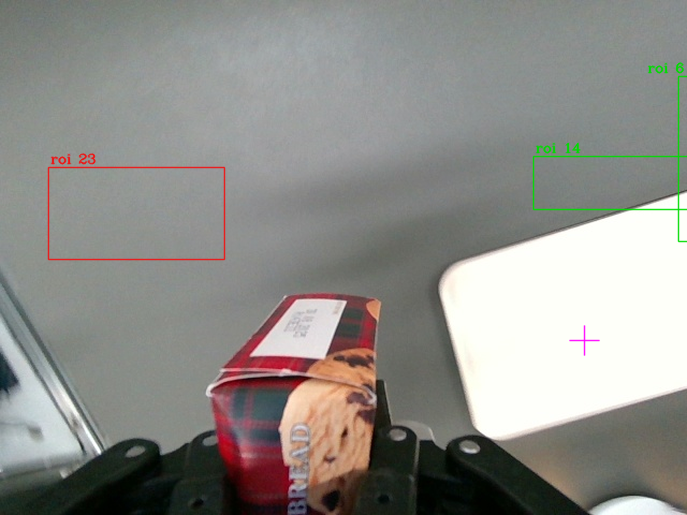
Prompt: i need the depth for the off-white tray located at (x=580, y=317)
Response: 491 mm

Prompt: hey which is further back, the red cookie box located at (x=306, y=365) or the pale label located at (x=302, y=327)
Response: the pale label

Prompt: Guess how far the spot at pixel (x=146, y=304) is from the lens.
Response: 472 mm

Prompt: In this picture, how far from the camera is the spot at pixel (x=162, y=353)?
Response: 494 mm

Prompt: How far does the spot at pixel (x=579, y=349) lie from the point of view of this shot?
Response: 504 mm

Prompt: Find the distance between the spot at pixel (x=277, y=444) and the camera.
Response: 96 mm

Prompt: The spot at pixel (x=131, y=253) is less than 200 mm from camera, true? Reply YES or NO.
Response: NO

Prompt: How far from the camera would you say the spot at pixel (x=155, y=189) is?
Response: 428 mm

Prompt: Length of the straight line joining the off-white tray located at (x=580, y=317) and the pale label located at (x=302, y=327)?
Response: 467 mm

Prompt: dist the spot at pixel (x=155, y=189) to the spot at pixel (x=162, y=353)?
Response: 197 mm

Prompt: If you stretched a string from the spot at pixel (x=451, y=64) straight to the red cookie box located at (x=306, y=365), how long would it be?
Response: 381 mm

